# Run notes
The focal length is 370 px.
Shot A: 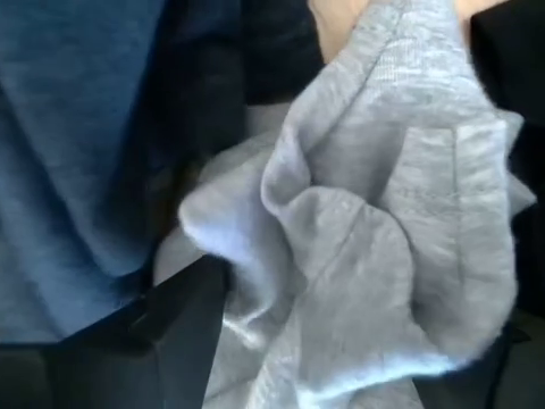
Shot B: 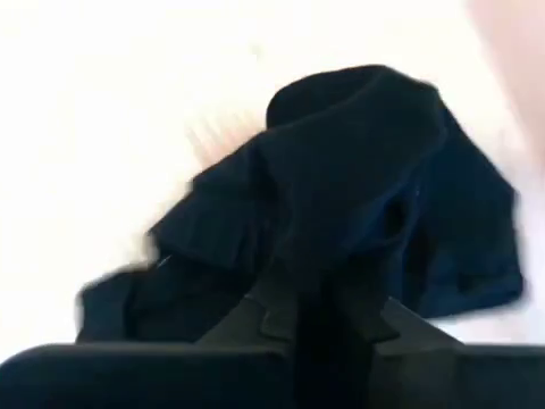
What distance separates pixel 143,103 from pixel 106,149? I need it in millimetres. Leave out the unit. 27
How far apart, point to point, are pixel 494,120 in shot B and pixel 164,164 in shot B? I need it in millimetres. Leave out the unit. 156
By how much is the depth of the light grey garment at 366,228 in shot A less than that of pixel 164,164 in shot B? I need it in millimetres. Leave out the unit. 92
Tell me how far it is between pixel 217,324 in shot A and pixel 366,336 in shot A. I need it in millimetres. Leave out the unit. 35
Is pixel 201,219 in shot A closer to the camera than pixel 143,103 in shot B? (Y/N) Y
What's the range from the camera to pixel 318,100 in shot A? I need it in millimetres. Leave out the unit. 86
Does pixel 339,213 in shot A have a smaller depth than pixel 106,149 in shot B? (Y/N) Y
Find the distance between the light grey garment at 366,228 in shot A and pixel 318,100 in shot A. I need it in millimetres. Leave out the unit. 32
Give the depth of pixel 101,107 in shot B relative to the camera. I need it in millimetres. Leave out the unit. 166
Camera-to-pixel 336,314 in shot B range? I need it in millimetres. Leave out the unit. 79
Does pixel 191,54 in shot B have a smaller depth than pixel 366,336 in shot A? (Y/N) N
